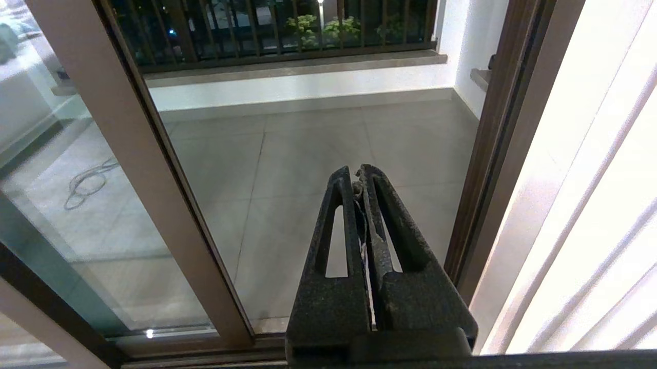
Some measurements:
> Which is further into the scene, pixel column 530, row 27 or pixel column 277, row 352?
Pixel column 277, row 352
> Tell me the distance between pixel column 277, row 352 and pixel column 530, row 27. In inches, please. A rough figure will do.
Approximately 41 in
